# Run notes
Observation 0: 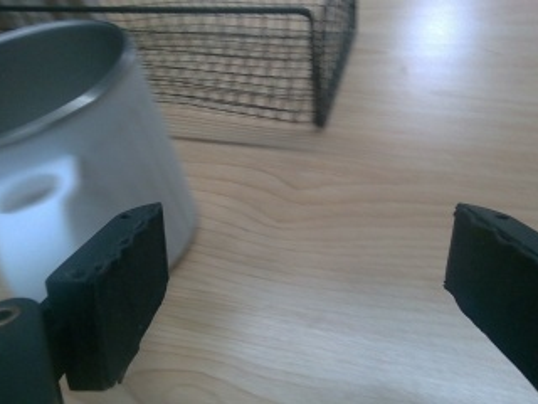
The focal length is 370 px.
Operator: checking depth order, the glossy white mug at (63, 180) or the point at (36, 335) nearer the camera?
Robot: point at (36, 335)
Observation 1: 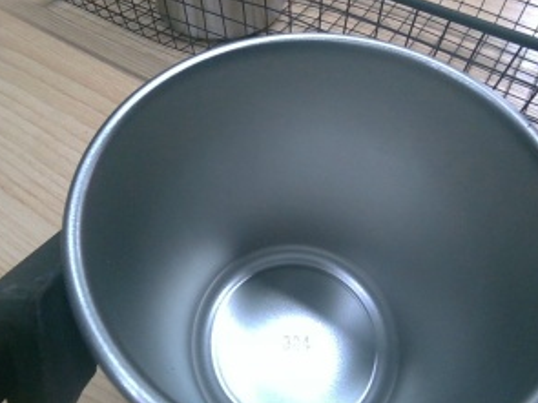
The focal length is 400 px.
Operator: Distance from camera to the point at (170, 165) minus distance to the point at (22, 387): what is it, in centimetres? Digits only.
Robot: 2.5
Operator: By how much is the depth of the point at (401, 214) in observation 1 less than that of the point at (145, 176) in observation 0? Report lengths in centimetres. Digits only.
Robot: 4.4
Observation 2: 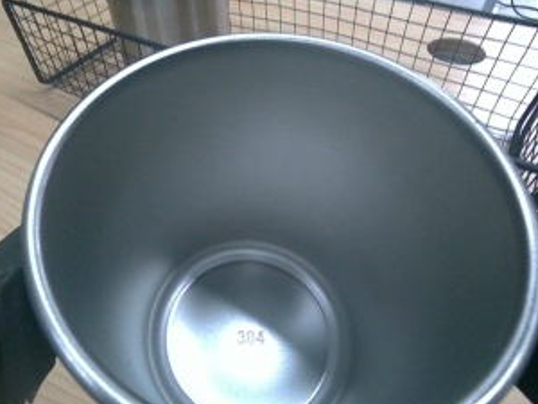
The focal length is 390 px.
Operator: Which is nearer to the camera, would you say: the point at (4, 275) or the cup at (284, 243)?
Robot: point at (4, 275)
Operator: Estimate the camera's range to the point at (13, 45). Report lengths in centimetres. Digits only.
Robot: 39.1
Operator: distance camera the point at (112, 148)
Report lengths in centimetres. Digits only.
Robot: 8.1
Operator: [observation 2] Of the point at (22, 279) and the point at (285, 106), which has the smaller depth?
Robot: point at (22, 279)
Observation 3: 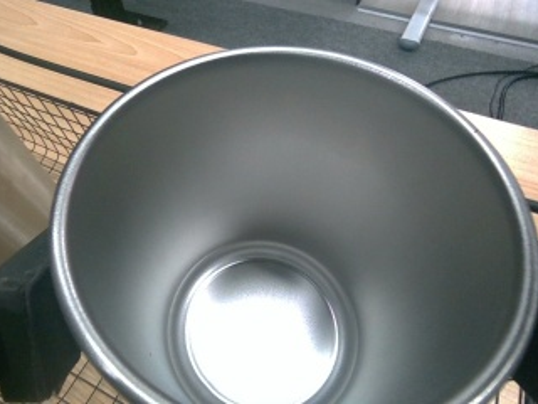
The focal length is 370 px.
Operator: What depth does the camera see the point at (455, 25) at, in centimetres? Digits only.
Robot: 150.8
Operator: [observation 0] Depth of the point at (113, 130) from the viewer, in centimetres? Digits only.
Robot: 12.4
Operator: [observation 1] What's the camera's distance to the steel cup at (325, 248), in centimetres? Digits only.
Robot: 12.5
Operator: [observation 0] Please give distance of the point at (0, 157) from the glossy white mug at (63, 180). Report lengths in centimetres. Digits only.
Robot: 1.9
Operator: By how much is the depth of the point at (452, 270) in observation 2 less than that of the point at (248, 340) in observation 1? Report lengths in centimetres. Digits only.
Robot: 2.9
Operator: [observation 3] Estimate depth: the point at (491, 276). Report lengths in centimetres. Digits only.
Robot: 7.4
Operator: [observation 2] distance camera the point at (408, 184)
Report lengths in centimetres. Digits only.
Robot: 9.4
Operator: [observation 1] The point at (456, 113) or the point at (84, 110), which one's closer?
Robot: point at (456, 113)
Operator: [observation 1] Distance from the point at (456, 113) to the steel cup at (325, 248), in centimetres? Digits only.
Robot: 5.7
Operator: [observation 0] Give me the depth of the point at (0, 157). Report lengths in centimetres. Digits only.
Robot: 10.6
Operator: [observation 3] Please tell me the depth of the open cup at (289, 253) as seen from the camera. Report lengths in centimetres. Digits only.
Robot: 12.8
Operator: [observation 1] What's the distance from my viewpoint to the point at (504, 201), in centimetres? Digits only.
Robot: 8.1
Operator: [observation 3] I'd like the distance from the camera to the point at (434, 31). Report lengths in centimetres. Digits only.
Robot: 149.0
